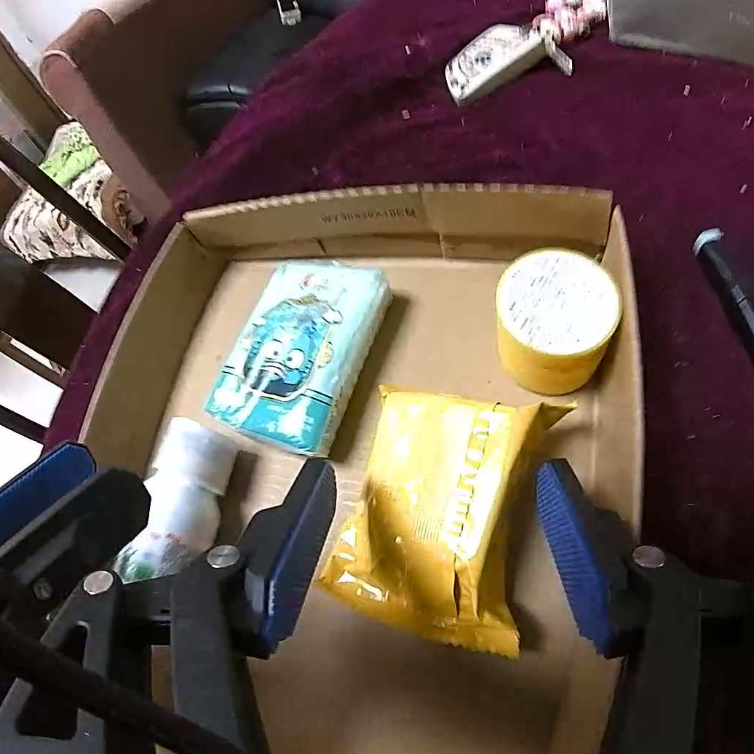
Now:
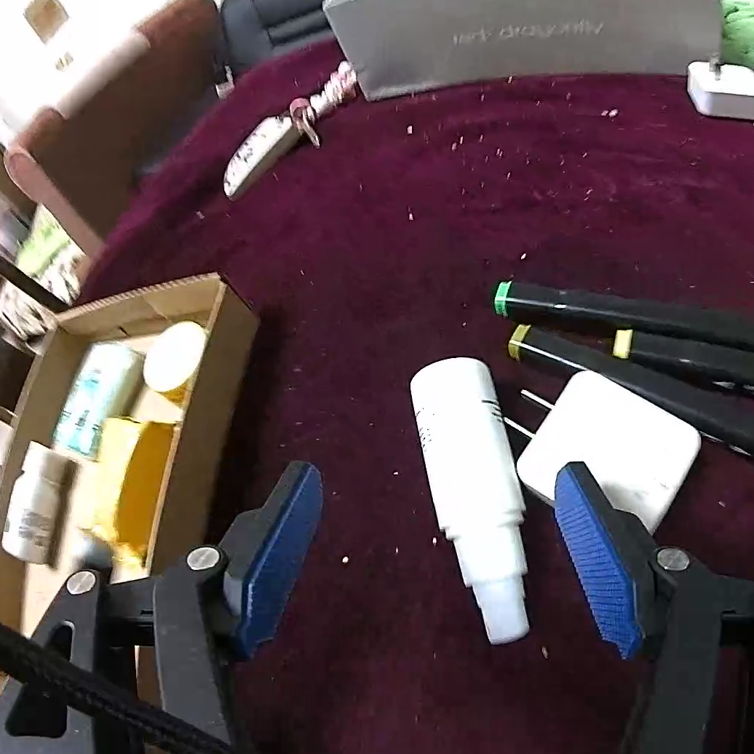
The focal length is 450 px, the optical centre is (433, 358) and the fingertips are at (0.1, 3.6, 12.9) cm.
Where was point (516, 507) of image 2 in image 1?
out of view
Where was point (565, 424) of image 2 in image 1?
out of view
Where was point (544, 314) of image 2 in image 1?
out of view
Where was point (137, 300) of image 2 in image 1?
[399, 199]
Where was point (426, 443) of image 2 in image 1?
out of view
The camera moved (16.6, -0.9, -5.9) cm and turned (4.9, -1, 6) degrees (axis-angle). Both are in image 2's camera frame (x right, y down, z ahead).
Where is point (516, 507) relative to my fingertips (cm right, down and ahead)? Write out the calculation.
Match in image 1: out of view, so can't triangulate
Depth by eye ≈ 13.6 cm
Right of the camera ≈ 2.6 cm
Down from the camera ≈ 4.8 cm
From the fingertips = (right, down, depth) − fingertips = (2.6, 4.8, 13.6) − (0.1, 3.6, 12.9) = (2.5, 1.2, 0.7) cm
Between the fingers? maybe
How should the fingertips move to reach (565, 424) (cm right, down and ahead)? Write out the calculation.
Match in image 1: out of view, so can't triangulate
Depth by eye ≈ 14.0 cm
Right of the camera ≈ 4.3 cm
Down from the camera ≈ 2.2 cm
From the fingertips = (right, down, depth) − fingertips = (4.3, 2.2, 14.0) − (0.1, 3.6, 12.9) = (4.2, -1.4, 1.1) cm
Between the fingers? maybe
